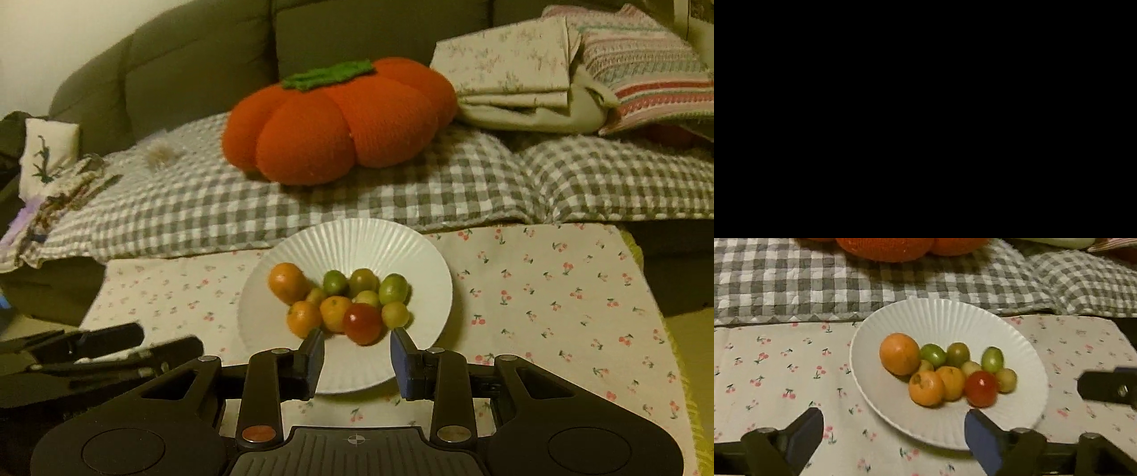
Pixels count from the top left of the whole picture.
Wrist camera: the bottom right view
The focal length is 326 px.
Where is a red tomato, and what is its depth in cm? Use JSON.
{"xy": [981, 388], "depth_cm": 31.2}
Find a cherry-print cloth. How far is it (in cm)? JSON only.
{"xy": [724, 376], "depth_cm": 33.0}
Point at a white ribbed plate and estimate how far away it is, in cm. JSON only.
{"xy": [1024, 407], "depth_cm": 30.8}
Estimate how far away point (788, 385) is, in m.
0.33
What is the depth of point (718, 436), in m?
0.27
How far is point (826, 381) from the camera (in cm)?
34.0
